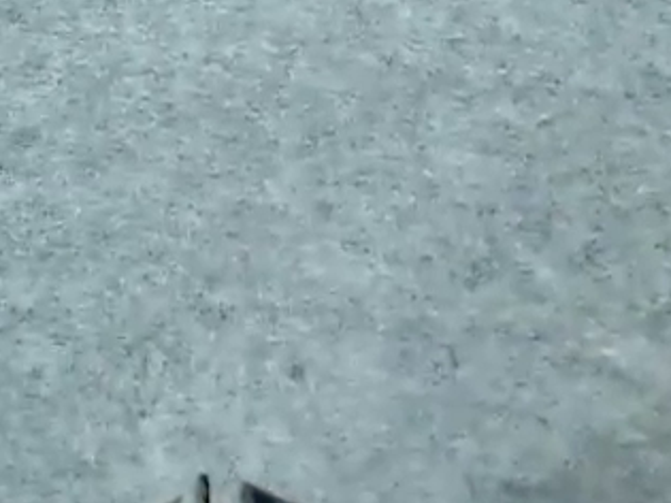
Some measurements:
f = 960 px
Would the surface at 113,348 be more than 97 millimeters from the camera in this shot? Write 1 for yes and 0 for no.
1
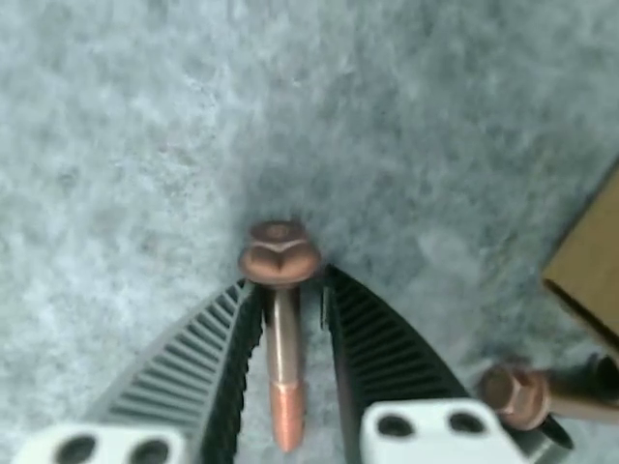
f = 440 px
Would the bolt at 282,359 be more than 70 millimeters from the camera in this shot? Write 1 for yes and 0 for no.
1
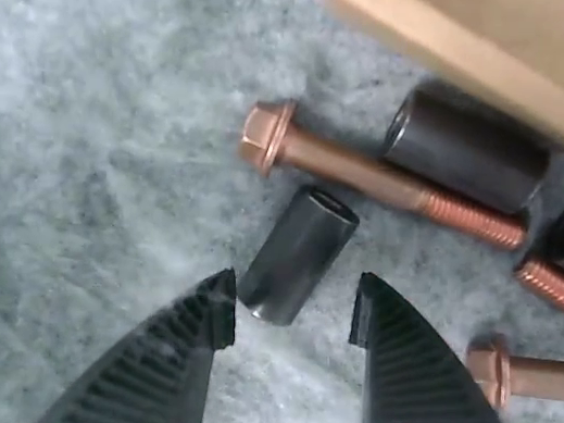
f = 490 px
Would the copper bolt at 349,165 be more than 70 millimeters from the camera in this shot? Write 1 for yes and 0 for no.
1
